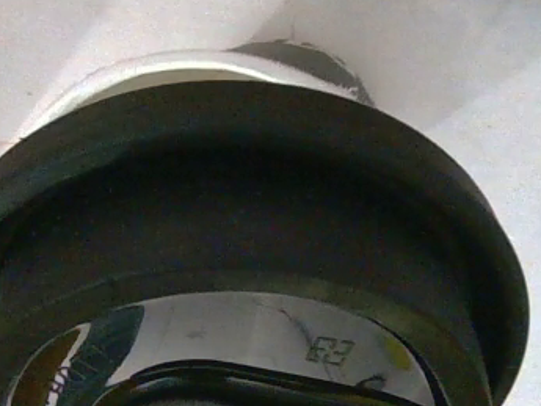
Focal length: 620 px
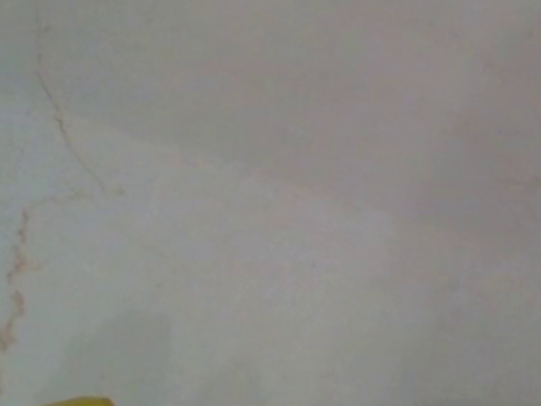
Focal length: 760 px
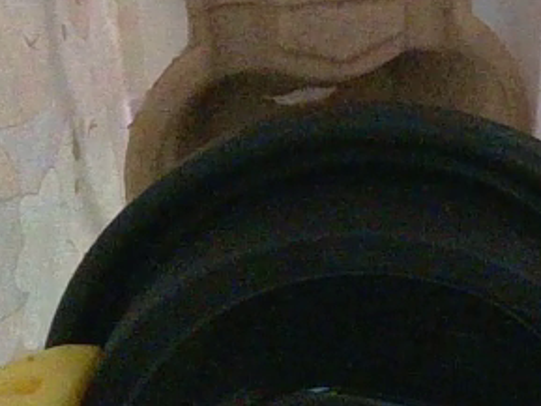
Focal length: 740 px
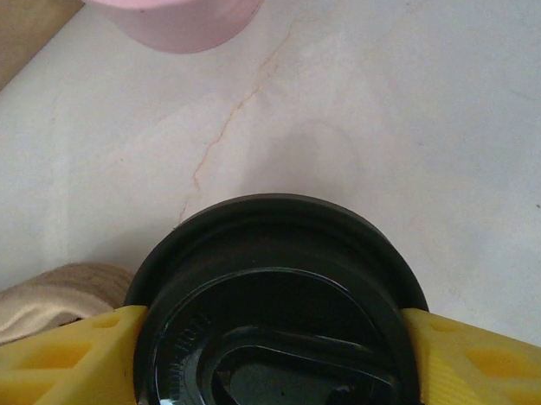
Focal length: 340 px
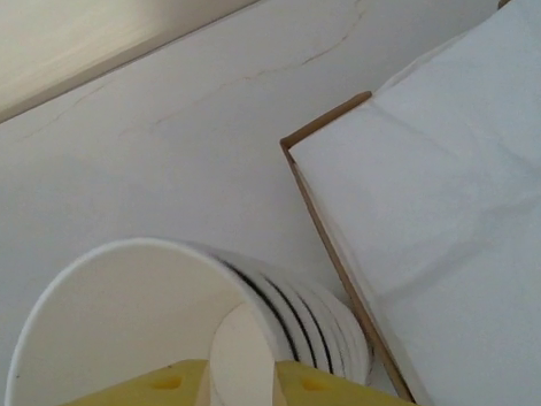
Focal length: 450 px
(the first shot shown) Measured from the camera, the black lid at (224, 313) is seventy-three millimetres away.
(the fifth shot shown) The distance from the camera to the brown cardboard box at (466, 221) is two hundred forty-six millimetres.
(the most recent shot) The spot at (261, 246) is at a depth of three hundred thirty-three millimetres.
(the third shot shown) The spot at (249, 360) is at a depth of eighty-three millimetres.
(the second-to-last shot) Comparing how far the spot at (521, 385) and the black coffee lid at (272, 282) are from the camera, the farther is the black coffee lid at (272, 282).
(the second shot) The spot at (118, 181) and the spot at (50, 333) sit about fifty-four millimetres from each other.
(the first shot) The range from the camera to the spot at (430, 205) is seventy-eight millimetres.
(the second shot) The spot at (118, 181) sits two hundred seventy-three millimetres from the camera.
